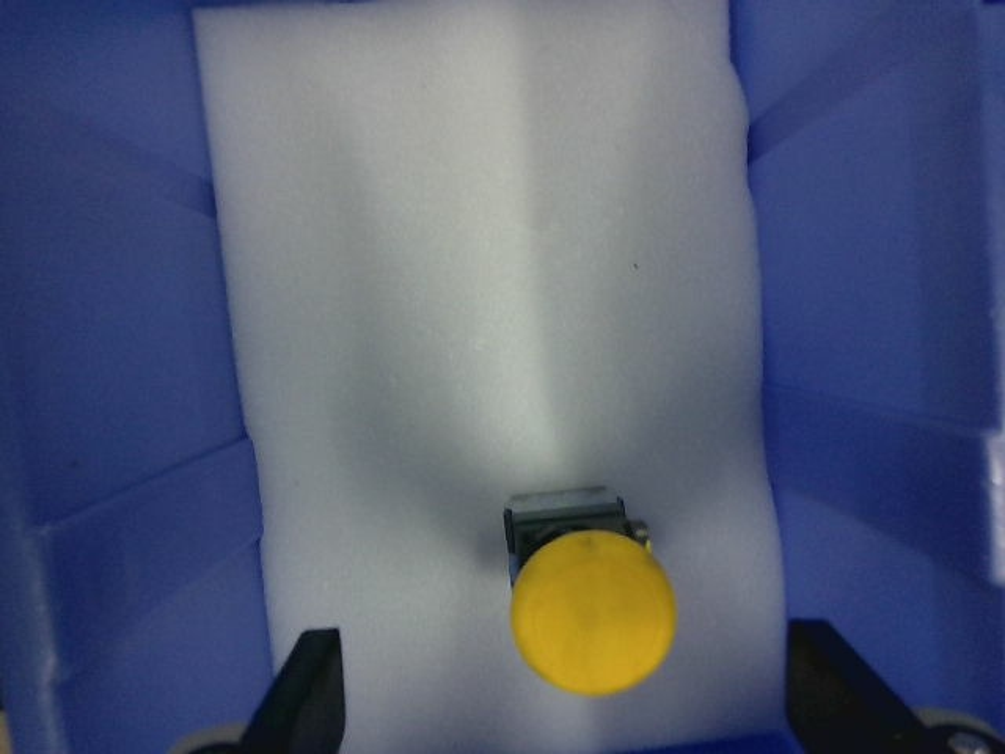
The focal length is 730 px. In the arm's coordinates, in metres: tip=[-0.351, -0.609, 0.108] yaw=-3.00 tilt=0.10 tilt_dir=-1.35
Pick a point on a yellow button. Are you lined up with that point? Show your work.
Yellow button: pixel (594, 608)
Where the gripper would land: (560, 638)
Offset right in the image ≈ 0.008 m
Offset up in the image ≈ 0.007 m
Image right, in the arm's axes = (cos(yaw), sin(yaw)) = (cos(-3.00), sin(-3.00)) = (-0.990, -0.141)
Image up, in the arm's axes = (-sin(yaw), cos(yaw)) = (0.141, -0.990)
Move = offset right × image right + offset up × image up = 0.008 × (-0.990, -0.141) + 0.007 × (0.141, -0.990) = (-0.007, -0.008) m
Goal = tip + move = (-0.351, -0.609) + (-0.007, -0.008) = (-0.358, -0.617) m
Distance to move = √((-0.007)² + (-0.008)²) = 0.011 m
Lined up (within 0.02 m)? 0.011 < 0.02, so yes
